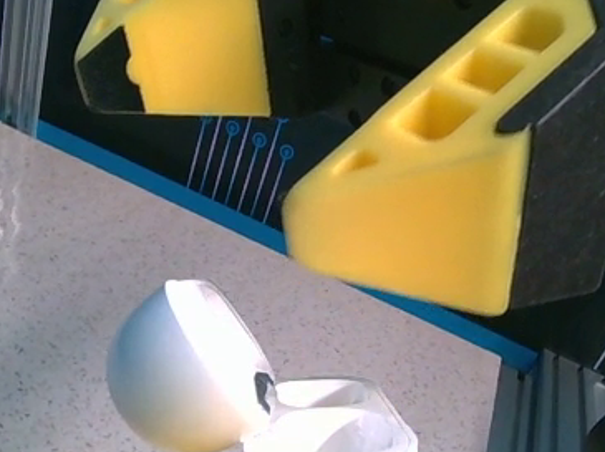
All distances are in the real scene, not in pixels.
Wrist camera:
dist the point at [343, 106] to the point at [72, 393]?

13.2 in

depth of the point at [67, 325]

20.4 in

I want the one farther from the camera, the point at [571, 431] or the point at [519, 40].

the point at [571, 431]

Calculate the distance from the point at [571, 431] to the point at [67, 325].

18.4 in

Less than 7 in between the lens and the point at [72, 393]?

no

